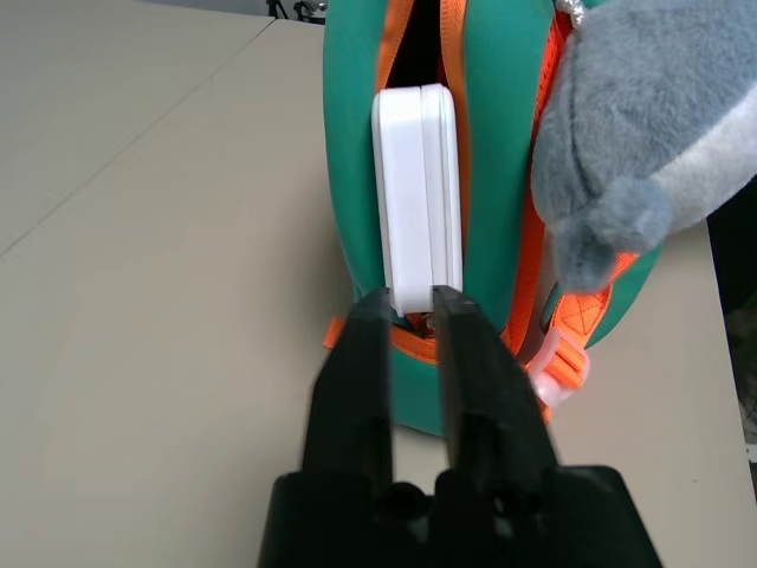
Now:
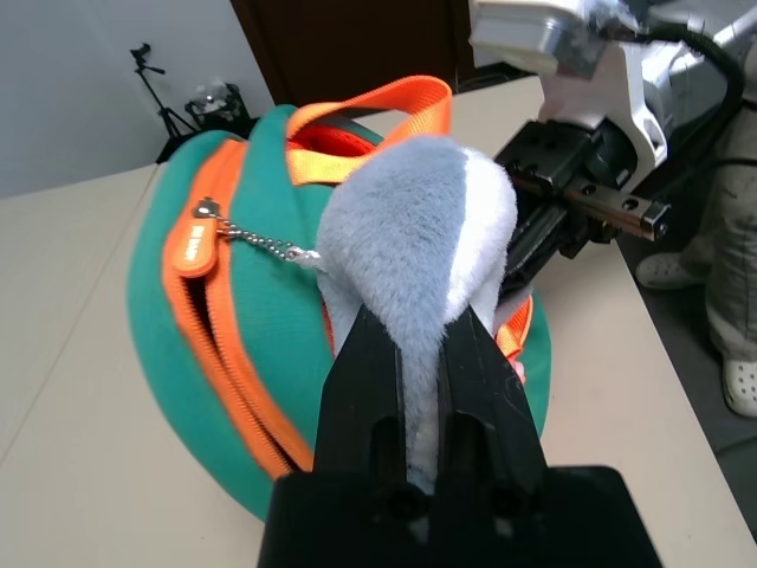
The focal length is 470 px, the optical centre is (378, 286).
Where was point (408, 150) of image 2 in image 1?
out of view
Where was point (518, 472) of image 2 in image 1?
on the gripper
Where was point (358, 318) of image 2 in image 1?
on the gripper
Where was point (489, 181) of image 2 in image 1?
out of view
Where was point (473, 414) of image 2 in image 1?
on the gripper
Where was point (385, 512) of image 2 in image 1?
on the gripper
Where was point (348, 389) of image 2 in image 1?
on the gripper
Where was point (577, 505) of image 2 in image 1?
on the gripper
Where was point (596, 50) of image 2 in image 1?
out of view
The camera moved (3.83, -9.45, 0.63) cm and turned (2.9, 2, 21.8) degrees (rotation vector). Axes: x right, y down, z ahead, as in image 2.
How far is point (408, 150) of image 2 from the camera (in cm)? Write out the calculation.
Same point in image 1: out of view, so can't triangulate
Estimated depth ≈ 13.1 cm
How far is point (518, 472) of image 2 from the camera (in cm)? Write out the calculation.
Same point in image 1: it moves with the camera, so can't triangulate
Estimated depth ≈ 7.1 cm
